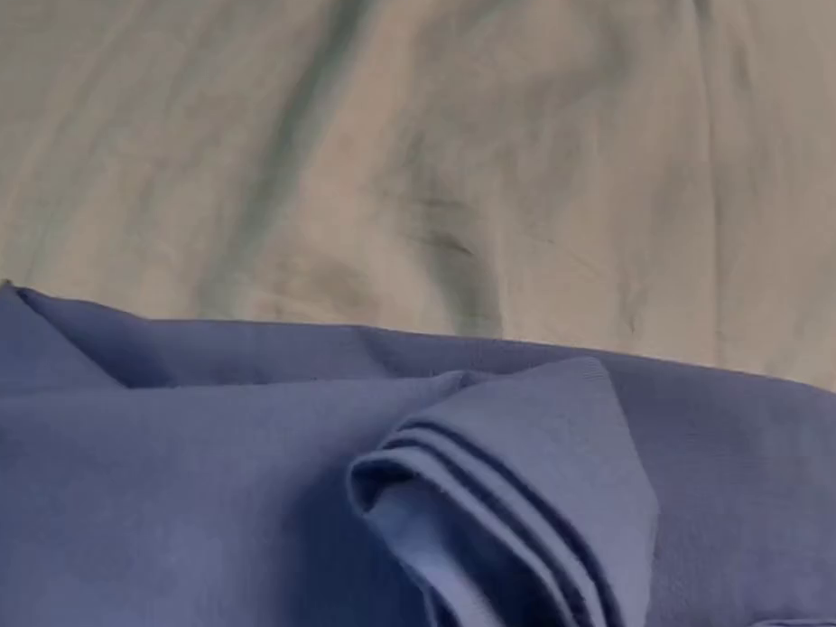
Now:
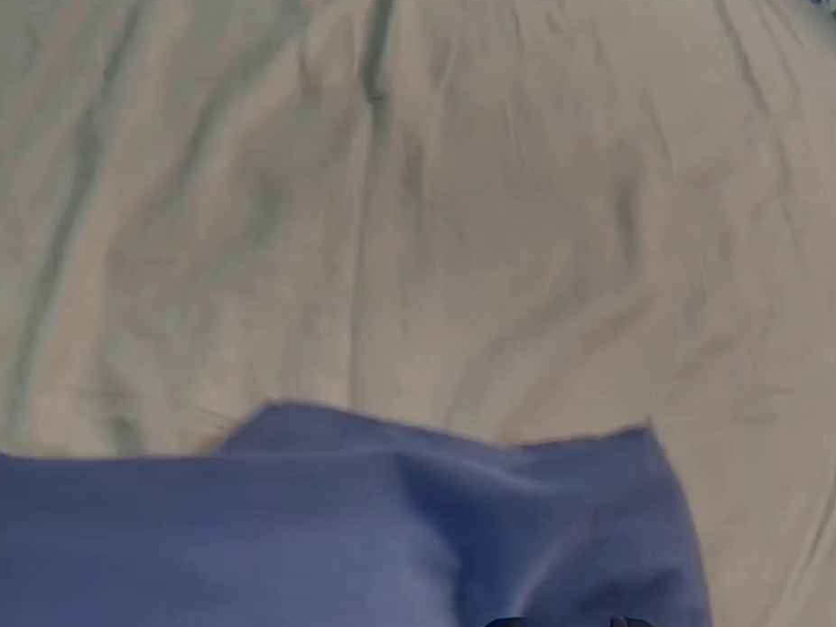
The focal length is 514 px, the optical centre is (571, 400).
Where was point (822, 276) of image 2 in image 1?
out of view
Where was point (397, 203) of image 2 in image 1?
[734, 92]
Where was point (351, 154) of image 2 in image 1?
[684, 27]
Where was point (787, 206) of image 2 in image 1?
out of view
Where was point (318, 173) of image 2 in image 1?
[658, 33]
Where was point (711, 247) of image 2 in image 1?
out of view
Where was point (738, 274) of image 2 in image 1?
out of view
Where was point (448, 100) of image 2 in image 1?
[751, 9]
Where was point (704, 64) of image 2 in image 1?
out of view
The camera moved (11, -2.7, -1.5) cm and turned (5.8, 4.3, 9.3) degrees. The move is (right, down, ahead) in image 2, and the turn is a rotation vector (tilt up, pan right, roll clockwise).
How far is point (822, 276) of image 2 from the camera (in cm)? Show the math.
Same point in image 1: out of view, so can't triangulate
Depth by eye: about 36.7 cm
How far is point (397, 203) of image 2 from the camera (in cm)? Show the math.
Same point in image 1: (734, 92)
Lens distortion: too large to triangulate
Depth by eye: about 21.1 cm
